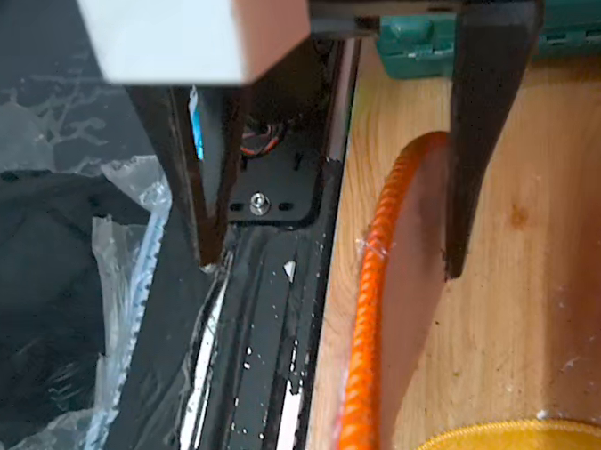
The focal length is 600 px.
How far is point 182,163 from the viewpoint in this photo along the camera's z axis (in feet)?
0.573

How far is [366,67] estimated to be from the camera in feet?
1.483

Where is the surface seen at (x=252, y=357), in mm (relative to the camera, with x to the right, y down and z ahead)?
(-27, 75, 363)

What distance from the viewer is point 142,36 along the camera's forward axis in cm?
11.1

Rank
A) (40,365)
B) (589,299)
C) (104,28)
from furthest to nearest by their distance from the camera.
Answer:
1. (40,365)
2. (589,299)
3. (104,28)

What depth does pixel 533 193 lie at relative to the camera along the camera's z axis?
1.183ft

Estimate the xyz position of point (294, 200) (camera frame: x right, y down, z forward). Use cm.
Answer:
(-0.2, -1.5, 40.2)

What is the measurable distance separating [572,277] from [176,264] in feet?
0.828

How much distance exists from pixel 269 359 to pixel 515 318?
14.6 cm

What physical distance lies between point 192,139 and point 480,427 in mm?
214

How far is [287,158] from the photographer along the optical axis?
421 mm

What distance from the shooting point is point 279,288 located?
1.248 feet

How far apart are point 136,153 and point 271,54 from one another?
383 mm

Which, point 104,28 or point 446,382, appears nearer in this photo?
point 104,28

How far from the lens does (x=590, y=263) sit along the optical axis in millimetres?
328

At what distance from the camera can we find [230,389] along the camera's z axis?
356 millimetres

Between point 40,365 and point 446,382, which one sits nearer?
point 446,382

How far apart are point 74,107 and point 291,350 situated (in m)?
0.289

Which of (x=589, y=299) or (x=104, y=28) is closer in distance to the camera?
(x=104, y=28)

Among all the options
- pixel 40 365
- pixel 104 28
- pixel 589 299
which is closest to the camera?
pixel 104 28

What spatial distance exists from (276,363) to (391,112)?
0.604 ft

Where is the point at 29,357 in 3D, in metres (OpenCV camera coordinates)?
(-0.175, 0.082, 0.409)

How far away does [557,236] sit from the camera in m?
0.342
